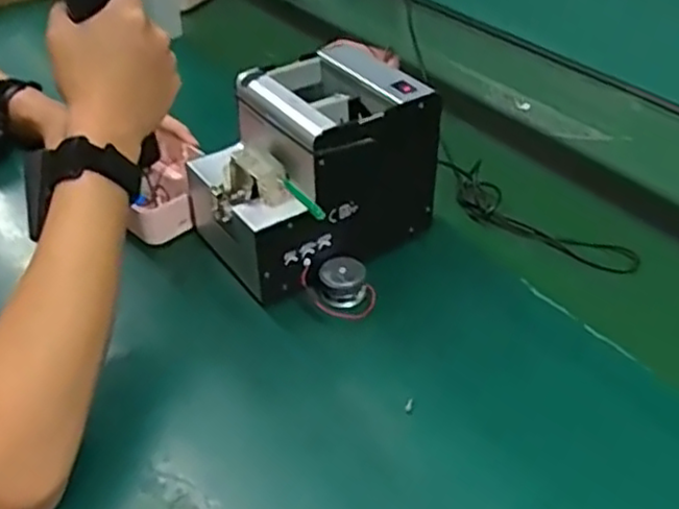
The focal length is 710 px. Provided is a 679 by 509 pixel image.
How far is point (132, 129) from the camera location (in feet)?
1.720

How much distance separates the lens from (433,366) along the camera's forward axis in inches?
21.15

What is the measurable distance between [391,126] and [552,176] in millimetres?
275

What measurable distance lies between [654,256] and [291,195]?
14.13 inches

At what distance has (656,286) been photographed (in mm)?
639

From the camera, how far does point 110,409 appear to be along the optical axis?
545 millimetres

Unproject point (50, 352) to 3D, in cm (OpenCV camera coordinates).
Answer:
(-17.4, 5.9, 42.9)

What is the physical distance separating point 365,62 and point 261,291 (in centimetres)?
21.1

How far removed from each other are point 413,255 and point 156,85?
26.0 centimetres

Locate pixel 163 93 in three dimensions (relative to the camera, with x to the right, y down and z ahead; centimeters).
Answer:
(-13.4, -12.2, 54.1)

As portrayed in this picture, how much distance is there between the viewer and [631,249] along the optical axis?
0.685m

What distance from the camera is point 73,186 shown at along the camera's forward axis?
1.566 feet

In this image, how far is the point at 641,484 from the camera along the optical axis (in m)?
0.438

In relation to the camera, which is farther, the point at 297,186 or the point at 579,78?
the point at 579,78

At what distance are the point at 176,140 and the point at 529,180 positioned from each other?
1.203 ft

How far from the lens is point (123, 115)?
51.6cm

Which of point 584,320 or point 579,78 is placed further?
point 579,78

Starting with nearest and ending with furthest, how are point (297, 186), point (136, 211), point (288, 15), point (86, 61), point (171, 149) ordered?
point (86, 61)
point (297, 186)
point (136, 211)
point (171, 149)
point (288, 15)

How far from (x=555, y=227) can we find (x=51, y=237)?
18.25 inches

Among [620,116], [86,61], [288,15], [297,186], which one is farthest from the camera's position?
[288,15]

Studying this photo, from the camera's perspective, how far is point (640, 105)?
3.094ft

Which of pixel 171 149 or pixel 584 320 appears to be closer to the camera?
pixel 584 320

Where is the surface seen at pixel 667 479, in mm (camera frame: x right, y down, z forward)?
(201, 138, 437)
